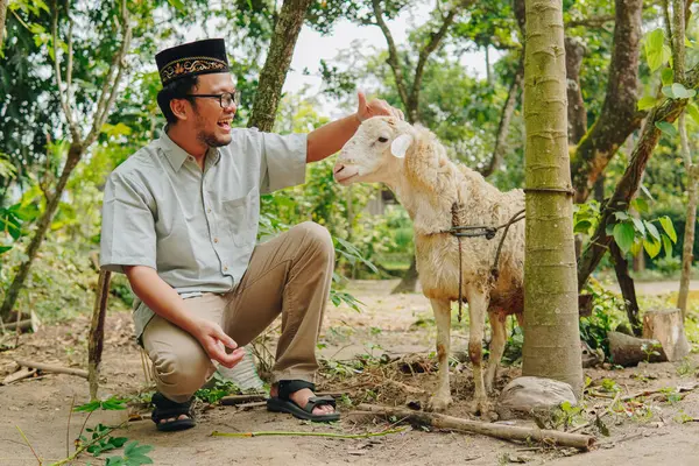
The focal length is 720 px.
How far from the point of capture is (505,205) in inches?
147

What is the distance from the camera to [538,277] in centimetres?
334

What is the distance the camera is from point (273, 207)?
576 cm

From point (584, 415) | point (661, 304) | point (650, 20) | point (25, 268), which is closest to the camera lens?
point (584, 415)

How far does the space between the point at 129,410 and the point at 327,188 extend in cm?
1046

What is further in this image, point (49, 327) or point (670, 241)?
point (49, 327)

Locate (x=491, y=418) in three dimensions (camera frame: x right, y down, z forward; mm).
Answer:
(652, 855, 3293)

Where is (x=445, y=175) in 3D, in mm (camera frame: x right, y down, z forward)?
(480, -288, 3572)

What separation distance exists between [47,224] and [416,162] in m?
4.19

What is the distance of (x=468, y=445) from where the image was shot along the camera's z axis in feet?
9.52

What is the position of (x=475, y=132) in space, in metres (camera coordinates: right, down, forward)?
(3.33, -2.65, 18.83)

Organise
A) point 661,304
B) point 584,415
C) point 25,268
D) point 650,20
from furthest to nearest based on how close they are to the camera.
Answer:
point 650,20, point 661,304, point 25,268, point 584,415

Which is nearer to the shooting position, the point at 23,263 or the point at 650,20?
the point at 23,263

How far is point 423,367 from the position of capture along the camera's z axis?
14.3 feet

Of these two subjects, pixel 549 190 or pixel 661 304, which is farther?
pixel 661 304

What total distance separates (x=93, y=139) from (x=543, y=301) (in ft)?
13.7

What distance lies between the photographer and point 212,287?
3420 millimetres

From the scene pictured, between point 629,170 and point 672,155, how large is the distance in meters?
16.4

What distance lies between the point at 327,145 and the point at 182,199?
2.78 ft

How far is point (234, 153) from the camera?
3713mm

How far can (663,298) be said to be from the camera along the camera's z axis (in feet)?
33.0

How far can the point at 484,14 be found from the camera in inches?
420

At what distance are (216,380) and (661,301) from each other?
716cm
